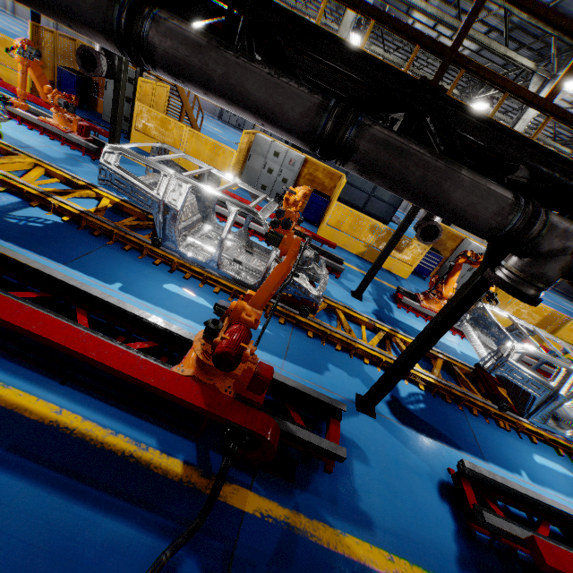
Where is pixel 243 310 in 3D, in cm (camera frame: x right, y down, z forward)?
(-54, 30, 366)

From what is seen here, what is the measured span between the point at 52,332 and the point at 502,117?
916 inches

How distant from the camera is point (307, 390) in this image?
4.18 meters

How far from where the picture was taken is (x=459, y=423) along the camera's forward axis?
5.65m

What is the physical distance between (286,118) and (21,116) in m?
10.0

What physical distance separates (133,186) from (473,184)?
4997mm

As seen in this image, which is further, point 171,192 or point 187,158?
point 187,158

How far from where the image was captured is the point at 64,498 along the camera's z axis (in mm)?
2547

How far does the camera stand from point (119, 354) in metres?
3.18

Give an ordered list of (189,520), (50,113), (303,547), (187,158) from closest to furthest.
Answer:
(189,520)
(303,547)
(187,158)
(50,113)

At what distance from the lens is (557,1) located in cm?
850

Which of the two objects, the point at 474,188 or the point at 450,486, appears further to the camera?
the point at 450,486

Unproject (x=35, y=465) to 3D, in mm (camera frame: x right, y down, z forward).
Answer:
(-2315, 1646, 2641)

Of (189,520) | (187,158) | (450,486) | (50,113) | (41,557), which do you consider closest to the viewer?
(41,557)

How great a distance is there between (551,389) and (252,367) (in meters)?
5.75

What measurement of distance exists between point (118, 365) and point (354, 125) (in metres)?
3.37

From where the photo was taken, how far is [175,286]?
17.8 feet

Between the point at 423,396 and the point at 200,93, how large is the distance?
20.7 feet

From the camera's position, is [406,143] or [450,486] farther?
[450,486]

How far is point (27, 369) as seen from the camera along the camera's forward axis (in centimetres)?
325

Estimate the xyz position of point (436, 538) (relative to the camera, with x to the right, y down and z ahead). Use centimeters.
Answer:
(190, 319, 362)

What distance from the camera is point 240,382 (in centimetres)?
370

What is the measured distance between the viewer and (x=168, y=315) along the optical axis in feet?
15.7
